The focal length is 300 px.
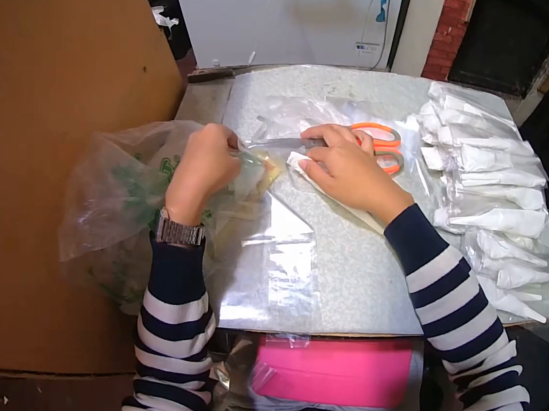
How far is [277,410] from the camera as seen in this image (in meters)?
0.376

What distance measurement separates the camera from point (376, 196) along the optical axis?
29.4 cm

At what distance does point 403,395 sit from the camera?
37.2 centimetres

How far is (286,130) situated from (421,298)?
276mm

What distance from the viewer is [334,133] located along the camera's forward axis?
1.161 ft

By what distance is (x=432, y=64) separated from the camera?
0.891 meters

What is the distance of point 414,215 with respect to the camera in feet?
0.914

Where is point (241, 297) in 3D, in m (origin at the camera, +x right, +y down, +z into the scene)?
(-0.038, 0.103, 0.325)

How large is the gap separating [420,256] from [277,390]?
0.294 m

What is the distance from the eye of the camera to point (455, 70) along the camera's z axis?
0.922 meters

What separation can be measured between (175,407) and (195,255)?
0.505 ft

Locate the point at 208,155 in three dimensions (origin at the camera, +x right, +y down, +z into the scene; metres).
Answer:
(-0.063, -0.047, 0.278)

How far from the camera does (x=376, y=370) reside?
15.09 inches

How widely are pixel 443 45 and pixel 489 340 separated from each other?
0.999 metres

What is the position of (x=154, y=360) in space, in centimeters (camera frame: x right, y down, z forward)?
(-12.4, 15.7, 25.7)

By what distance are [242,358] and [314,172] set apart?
0.313 m

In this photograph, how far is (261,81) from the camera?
486 mm

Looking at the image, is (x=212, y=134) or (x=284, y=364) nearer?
(x=212, y=134)

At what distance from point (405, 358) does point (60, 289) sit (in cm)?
47.0
